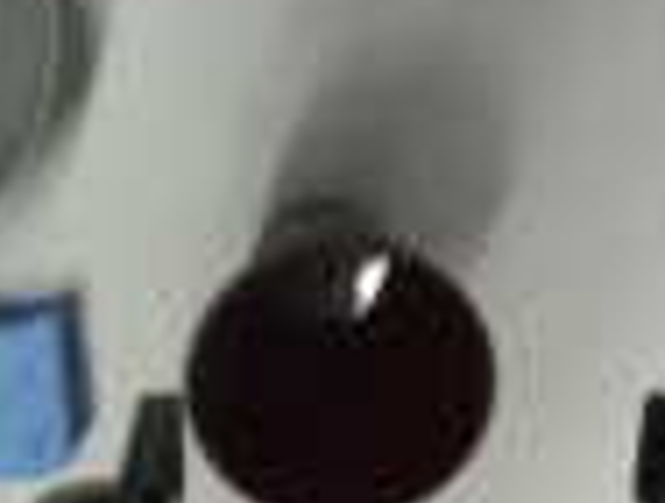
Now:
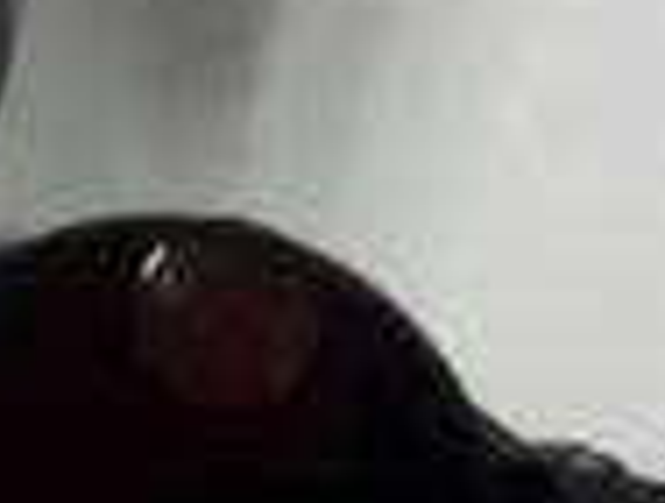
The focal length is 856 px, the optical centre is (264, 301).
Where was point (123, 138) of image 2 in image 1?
[195, 187]
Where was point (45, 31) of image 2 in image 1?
[122, 72]
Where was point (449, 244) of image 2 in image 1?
[565, 341]
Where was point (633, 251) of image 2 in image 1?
out of view
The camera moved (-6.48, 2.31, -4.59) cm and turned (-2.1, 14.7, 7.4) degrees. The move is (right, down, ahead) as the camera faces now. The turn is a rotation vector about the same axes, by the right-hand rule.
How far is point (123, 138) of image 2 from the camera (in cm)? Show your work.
In image 1: (195, 187)
Lens distortion: small
Corrected for the turn = (195, 187) rotated by (2.1, -14.7, -7.4) degrees = (-54, 172)
Disparity in x = -54 - 123 = -177 px
Pixels from centre = -54 - 264 = -318 px
Depth = (focal length * move right - pixels from centre * move ahead) / disparity = (856 * (-6.48) - (-318) * (-4.59)) / (-177) = (-5546.88 - 1459.62) / (-177) = -7006.5 / (-177) = 39.6 cm
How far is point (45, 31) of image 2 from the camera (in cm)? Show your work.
In image 1: (122, 72)
Lens distortion: small
Corrected for the turn = (122, 72) rotated by (2.1, -14.7, -7.4) degrees = (-156, 54)
Disparity in x = -156 - 45 = -201 px
Pixels from centre = -156 - 264 = -420 px
Depth = (focal length * move right - pixels from centre * move ahead) / disparity = (856 * (-6.48) - (-420) * (-4.59)) / (-201) = (-5546.88 - 1927.8) / (-201) = -7474.68 / (-201) = 37.2 cm
